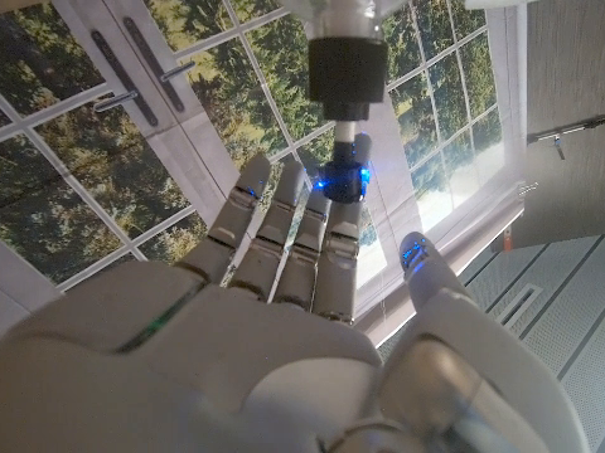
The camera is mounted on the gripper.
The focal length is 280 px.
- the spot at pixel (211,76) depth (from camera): 0.493 m
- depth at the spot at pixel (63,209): 0.465 m
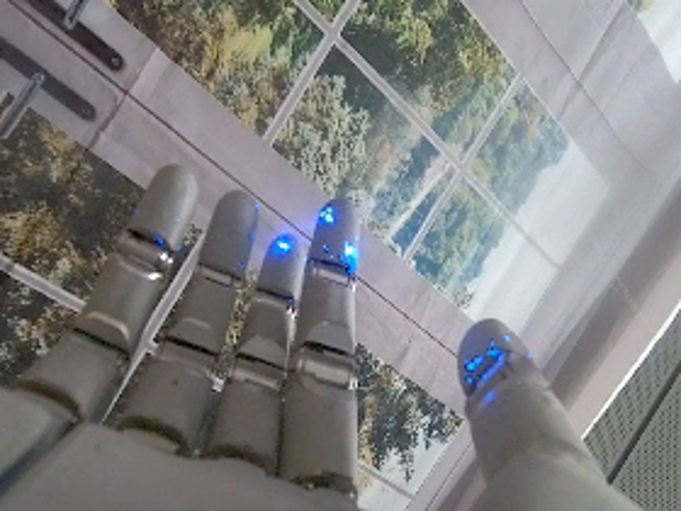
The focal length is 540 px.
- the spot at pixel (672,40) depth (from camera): 0.716 m
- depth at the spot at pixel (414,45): 0.581 m
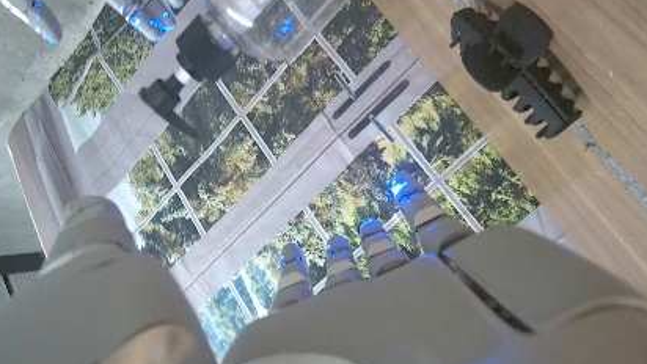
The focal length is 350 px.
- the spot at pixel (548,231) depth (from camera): 0.478 m
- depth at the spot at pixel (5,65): 0.863 m
